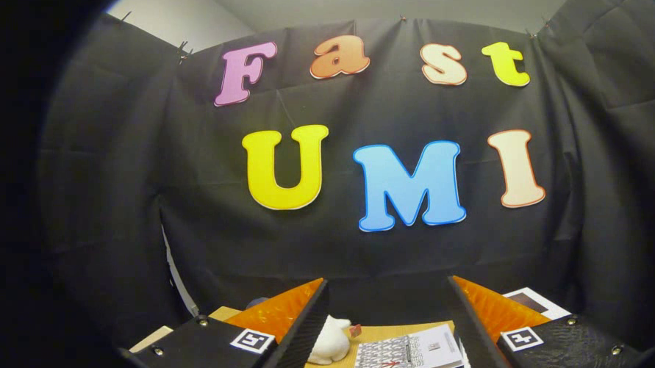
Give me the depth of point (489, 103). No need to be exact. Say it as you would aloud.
twenty-eight inches
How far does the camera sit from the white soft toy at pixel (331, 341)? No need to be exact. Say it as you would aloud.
eighteen inches
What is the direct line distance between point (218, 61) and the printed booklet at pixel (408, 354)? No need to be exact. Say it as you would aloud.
sixty-two inches
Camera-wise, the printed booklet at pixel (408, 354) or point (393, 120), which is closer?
the printed booklet at pixel (408, 354)
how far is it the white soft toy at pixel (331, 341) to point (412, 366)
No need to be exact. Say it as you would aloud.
eight inches
